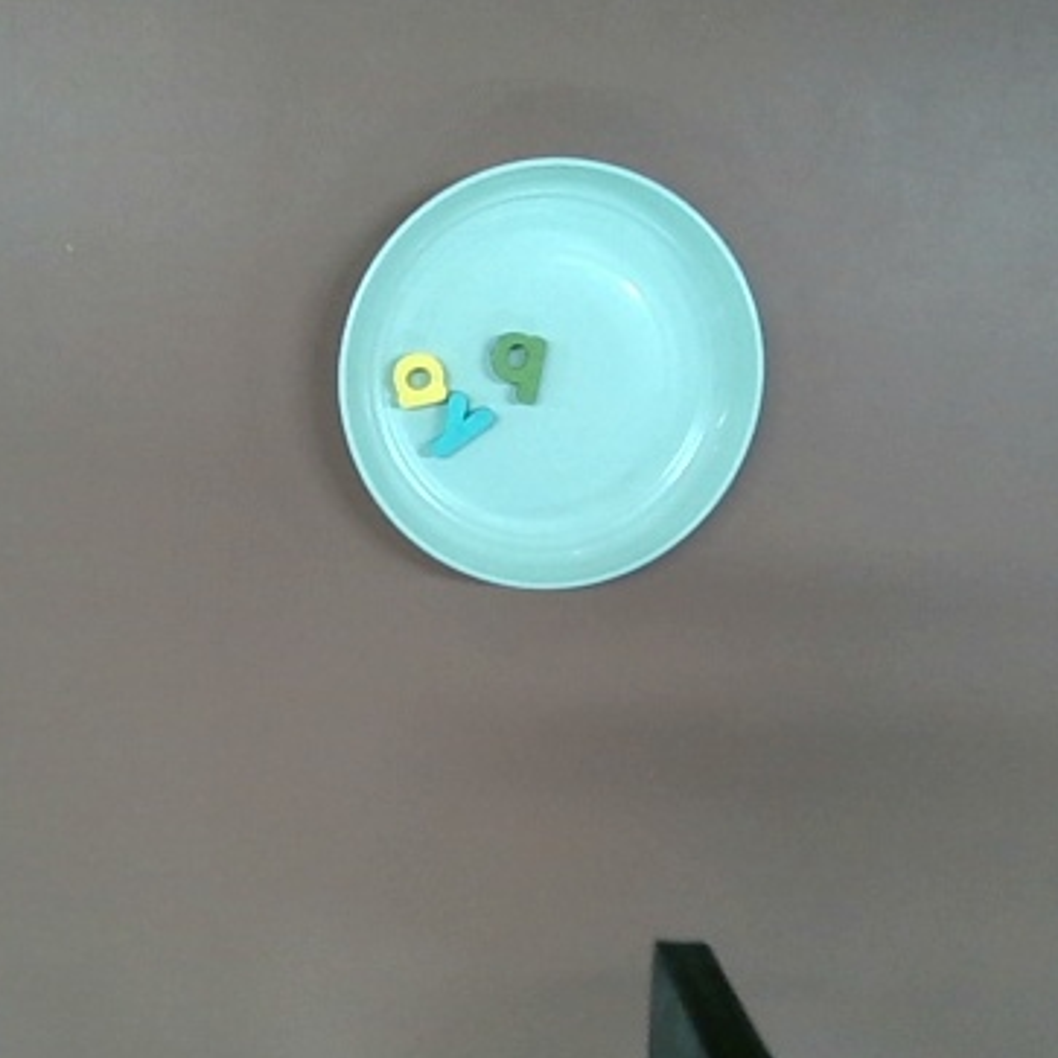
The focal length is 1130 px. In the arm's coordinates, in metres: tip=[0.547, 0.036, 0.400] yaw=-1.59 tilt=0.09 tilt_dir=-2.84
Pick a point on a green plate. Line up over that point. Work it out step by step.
Green plate: at (631, 479)
Spot straight below the gripper: (349, 512)
Error right in the image ≈ 0.139 m
Error up in the image ≈ 0.015 m
Image right, in the arm's axes = (cos(yaw), sin(yaw)) = (cos(-1.59), sin(-1.59)) = (-0.019, -1.000)
Image up, in the arm's axes = (-sin(yaw), cos(yaw)) = (1.000, -0.019)
Move = error right × image right + error up × image up = 0.139 × (-0.019, -1.000) + 0.015 × (1.000, -0.019) = (0.012, -0.139) m
Goal = tip + move = (0.547, 0.036) + (0.012, -0.139) = (0.559, -0.103) m
Length of the move = √(0.012² + (-0.139)²) = 0.140 m
Lined up already (within 0.02 m)? 0.140 ≥ 0.02, so no
